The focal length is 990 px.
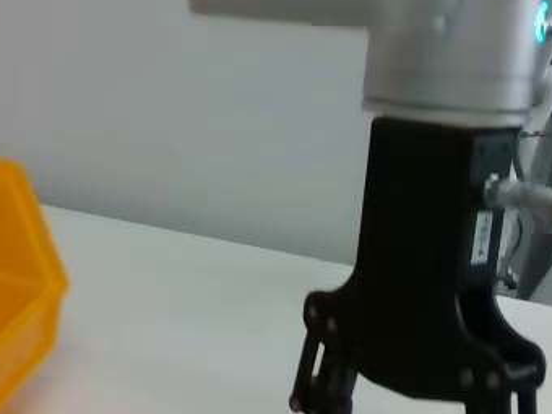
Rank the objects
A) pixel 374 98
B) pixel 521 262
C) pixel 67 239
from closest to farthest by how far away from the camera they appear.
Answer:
pixel 374 98
pixel 67 239
pixel 521 262

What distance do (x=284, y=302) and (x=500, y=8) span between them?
0.433 meters

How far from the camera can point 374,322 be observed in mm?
338

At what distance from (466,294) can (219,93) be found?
0.523 meters

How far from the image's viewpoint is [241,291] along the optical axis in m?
0.712

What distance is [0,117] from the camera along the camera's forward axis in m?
0.852

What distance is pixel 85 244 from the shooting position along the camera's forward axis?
751mm

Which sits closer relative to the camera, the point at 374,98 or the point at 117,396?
the point at 374,98

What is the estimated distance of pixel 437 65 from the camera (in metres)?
0.304

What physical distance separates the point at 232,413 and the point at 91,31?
407 millimetres

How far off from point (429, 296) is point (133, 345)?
1.018 feet

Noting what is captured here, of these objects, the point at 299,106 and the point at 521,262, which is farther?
the point at 521,262

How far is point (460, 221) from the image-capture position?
0.312 m

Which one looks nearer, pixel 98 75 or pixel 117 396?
pixel 117 396

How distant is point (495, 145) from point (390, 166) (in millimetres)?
33

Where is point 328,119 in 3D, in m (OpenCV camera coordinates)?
(0.043, -0.072, 0.820)

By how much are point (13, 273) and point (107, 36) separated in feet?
1.189

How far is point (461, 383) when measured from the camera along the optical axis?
0.327 m

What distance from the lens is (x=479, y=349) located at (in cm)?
32.3

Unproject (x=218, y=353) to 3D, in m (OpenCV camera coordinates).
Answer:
(-0.035, 0.090, 0.606)

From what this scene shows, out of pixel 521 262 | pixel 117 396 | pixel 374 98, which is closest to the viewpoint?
pixel 374 98

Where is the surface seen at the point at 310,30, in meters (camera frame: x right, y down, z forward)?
(0.028, -0.143, 0.802)

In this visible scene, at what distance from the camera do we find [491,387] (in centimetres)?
32.5
